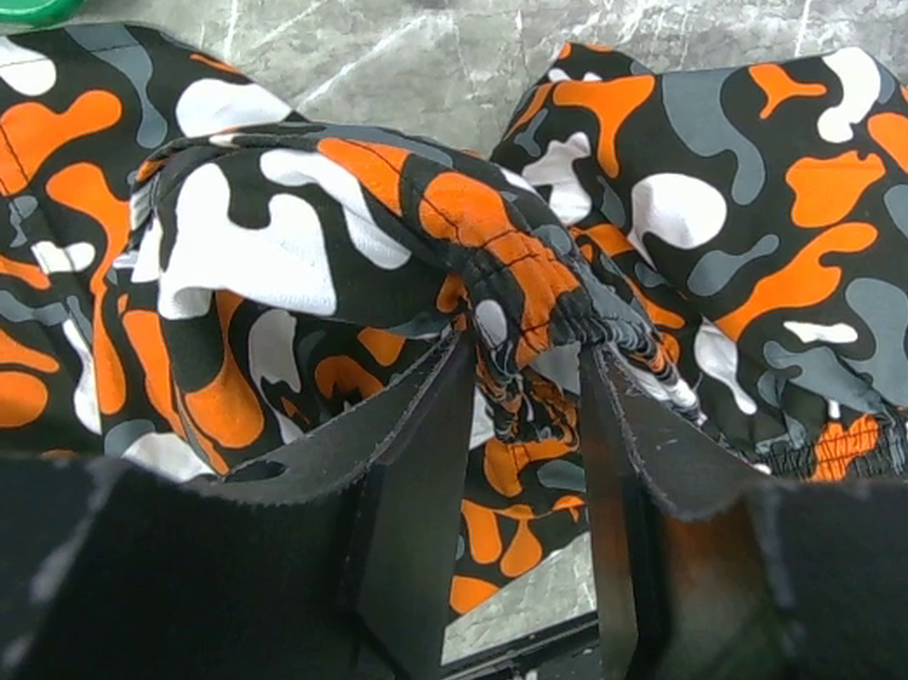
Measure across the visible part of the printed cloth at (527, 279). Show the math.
True span ≈ 23.0 cm
Opposite edges: (517, 575), (534, 88)
Apparent span = √((534 - 517)² + (575 - 88)²) = 487 px
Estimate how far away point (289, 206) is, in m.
0.159
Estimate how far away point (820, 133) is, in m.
0.242
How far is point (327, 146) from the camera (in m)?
0.160
